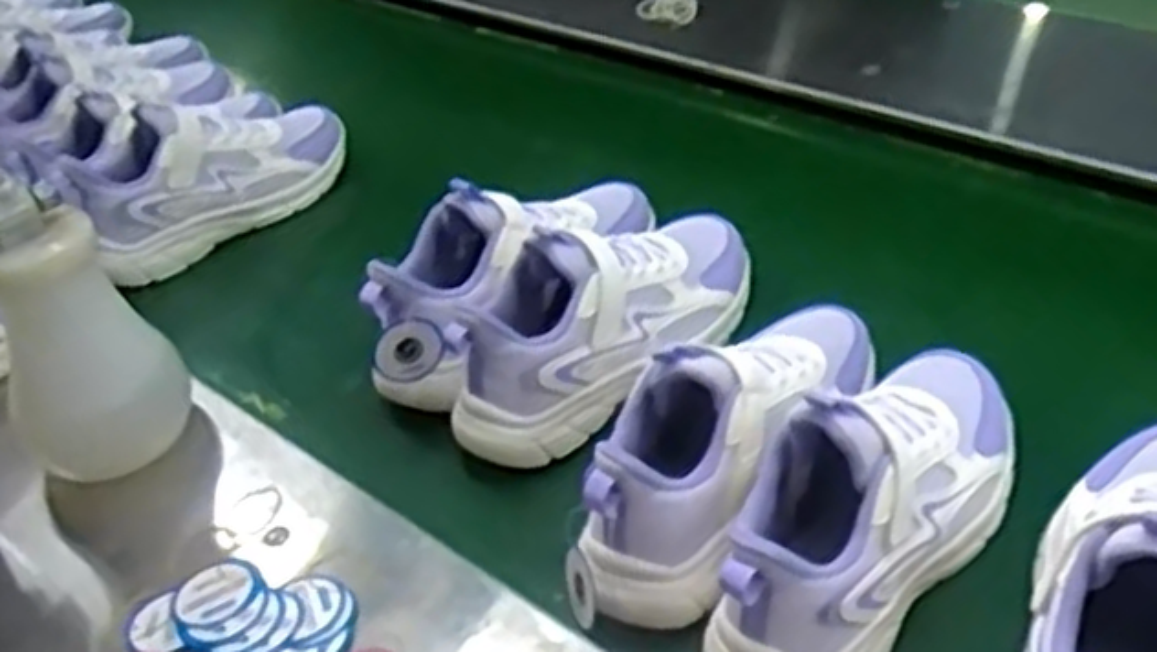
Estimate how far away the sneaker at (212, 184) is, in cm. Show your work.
Edges: (98, 241), (340, 117)
Physical span across the view ≈ 24.0 cm
Span in the image = √((340 − 98)² + (241 − 117)²) = 272 px
Focal length ≈ 1150 px
Depth = focal length × physical span ÷ span in the image = 1150 × 24.0 ÷ 272 = 101.5 cm
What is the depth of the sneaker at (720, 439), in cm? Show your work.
Edges: (821, 305), (587, 629)
Physical span across the view ≈ 23.3 cm
Span in the image = √((821 − 587)² + (629 − 305)²) = 400 px
Depth = focal length × physical span ÷ span in the image = 1150 × 23.3 ÷ 400 = 67.0 cm
